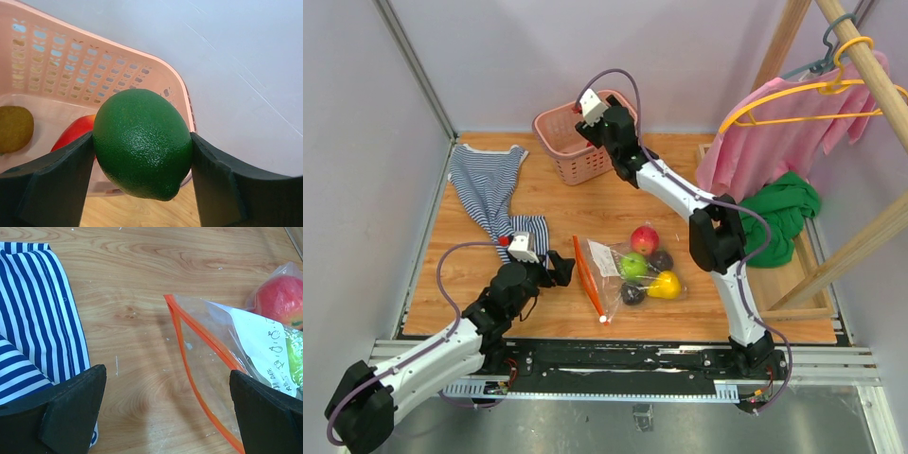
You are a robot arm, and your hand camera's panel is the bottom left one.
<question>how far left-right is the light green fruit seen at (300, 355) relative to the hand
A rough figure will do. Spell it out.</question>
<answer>fourteen centimetres to the right</answer>
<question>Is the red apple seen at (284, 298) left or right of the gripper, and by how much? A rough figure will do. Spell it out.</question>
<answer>fifteen centimetres to the right</answer>
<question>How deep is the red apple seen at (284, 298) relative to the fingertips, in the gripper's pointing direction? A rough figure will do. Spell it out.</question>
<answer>fifteen centimetres</answer>
